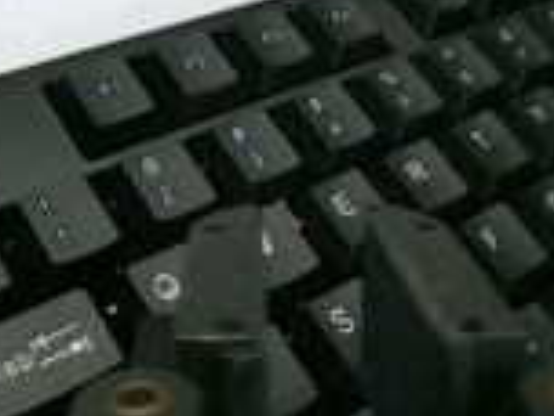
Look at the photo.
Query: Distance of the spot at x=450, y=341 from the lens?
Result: 0.072 meters
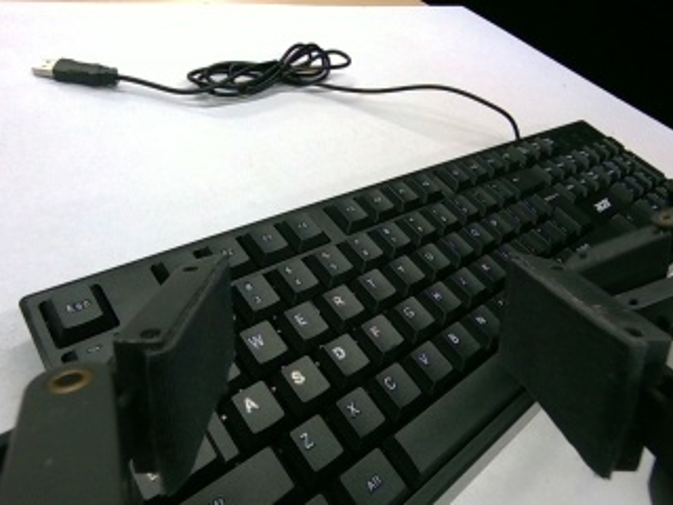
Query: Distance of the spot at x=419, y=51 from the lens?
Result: 0.466 meters
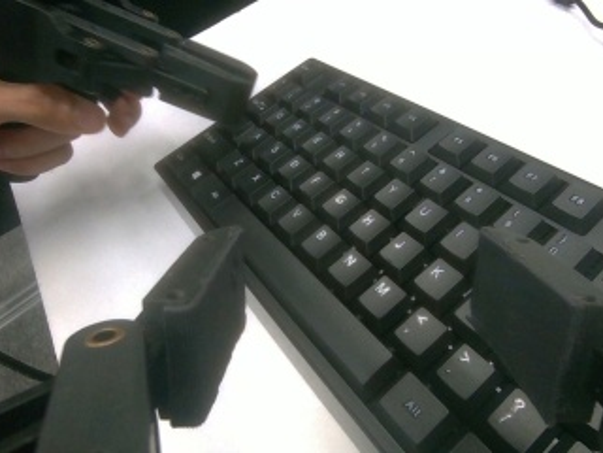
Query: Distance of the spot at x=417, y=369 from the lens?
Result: 0.134 meters
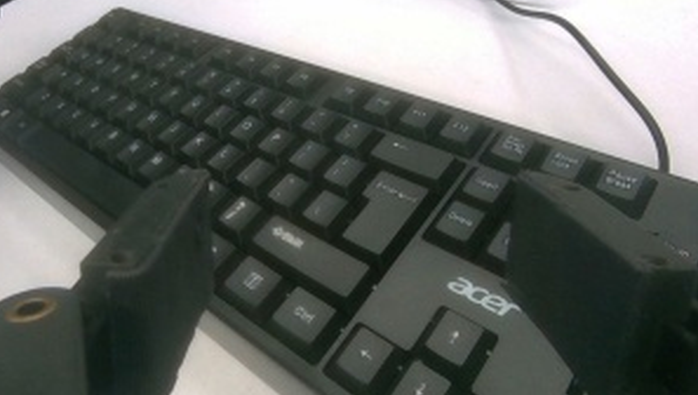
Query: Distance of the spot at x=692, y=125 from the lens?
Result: 0.221 meters
